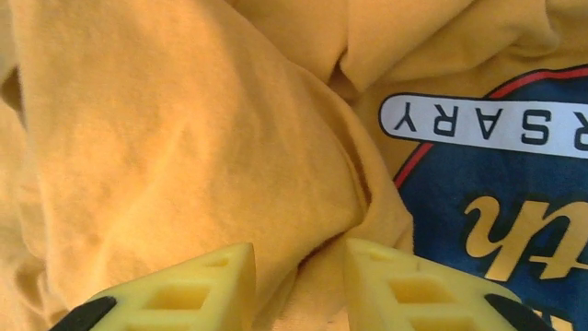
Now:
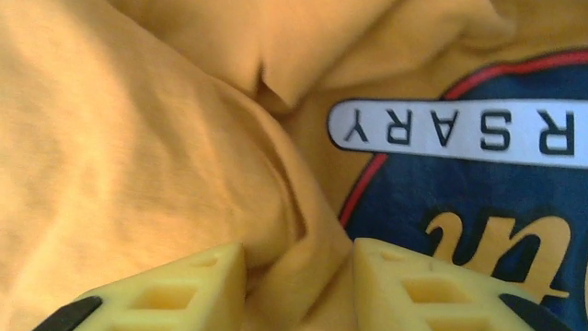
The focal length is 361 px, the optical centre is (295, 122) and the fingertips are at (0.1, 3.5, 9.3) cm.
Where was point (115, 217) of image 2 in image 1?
[210, 176]
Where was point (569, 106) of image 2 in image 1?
out of view
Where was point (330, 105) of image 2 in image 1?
[384, 97]
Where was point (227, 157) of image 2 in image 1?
[308, 134]
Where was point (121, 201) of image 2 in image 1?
[217, 163]
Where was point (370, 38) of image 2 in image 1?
[436, 39]
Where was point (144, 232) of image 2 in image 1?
[232, 196]
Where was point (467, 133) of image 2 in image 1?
[509, 128]
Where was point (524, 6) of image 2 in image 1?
[570, 24]
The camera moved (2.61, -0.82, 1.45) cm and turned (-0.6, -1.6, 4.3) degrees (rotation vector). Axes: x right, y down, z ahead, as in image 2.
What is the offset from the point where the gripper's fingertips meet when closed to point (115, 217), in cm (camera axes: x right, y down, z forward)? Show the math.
Same point in image 1: (210, 176)
Lens distortion: small
With the camera's turn undone = (210, 176) rotated by (0.6, 1.6, -4.3) degrees = (225, 178)
Parallax in x = 225 − 115 = 110 px
Pixels from centre = 225 − 295 = -70 px
Depth = (focal length × move right − pixels from centre × move ahead) ÷ parallax = (361 × 2.61 − (-70) × 1.45) ÷ 110 = (942.21 − (-101.5)) ÷ 110 = 1043.71 ÷ 110 = 9.5 cm
Right of the camera = (x − centre x) × depth ÷ focal length = (115 − 295) × 9.5 ÷ 361 = -4.7 cm
Down from the camera = (y − centre y) × depth ÷ focal length = (217 − 122) × 9.5 ÷ 361 = 2.5 cm
Offset = (right, down, depth) − fingertips = (-4.7, 2.5, 9.5) − (0.1, 3.5, 9.3) = (-4.8, -1.0, 0.2) cm
Between the fingers? maybe
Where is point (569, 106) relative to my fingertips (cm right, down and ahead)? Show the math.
Same point in image 1: out of view, so can't triangulate
Depth ≈ 9.4 cm
Right of the camera = (x − centre x) × depth ÷ focal length = (569 − 295) × 9.4 ÷ 361 = 7.1 cm
Down from the camera = (y − centre y) × depth ÷ focal length = (106 − 122) × 9.4 ÷ 361 = -0.4 cm
Offset = (right, down, depth) − fingertips = (7.1, -0.4, 9.4) − (0.1, 3.5, 9.3) = (7.0, -3.9, 0.1) cm
Between the fingers? no
